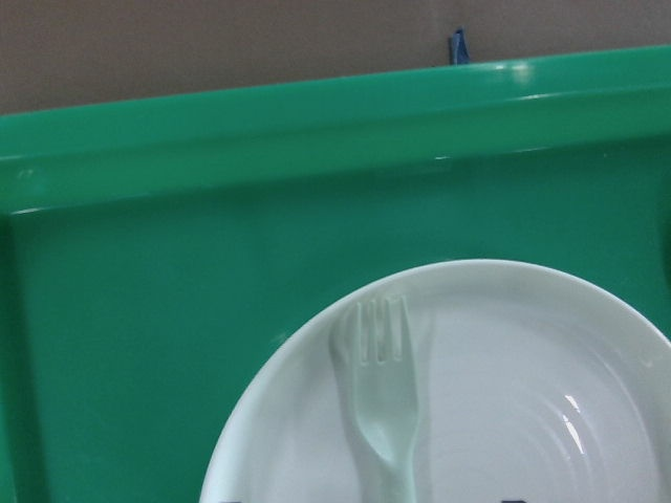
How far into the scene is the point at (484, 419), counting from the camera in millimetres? 176
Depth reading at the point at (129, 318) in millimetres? 172
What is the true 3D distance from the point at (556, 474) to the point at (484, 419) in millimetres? 33
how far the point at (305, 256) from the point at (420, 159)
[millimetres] 56
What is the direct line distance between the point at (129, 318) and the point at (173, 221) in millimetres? 37
